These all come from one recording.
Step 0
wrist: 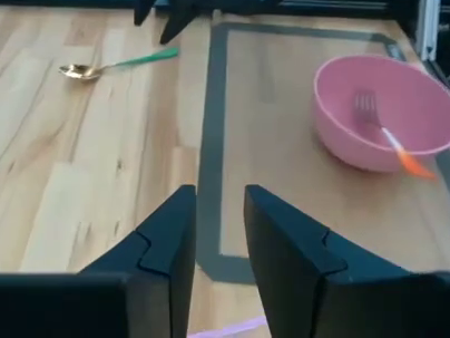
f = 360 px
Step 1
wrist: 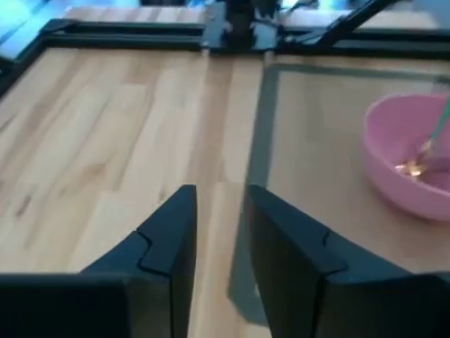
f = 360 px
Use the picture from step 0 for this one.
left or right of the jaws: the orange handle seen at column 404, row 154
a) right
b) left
a
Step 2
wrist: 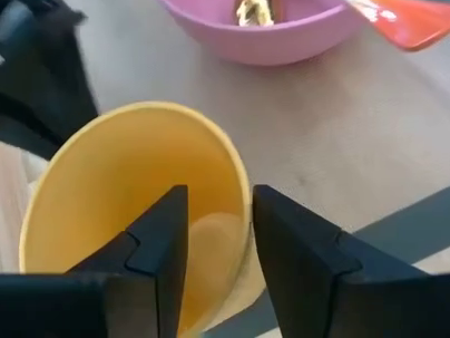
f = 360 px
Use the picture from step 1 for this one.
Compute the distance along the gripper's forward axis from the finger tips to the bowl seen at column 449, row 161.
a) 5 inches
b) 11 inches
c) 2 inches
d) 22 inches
b
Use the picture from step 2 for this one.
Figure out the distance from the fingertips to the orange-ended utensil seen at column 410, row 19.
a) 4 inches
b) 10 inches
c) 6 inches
a
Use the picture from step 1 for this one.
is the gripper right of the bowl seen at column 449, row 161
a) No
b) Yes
a
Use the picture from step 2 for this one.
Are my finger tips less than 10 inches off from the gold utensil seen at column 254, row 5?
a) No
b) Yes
b
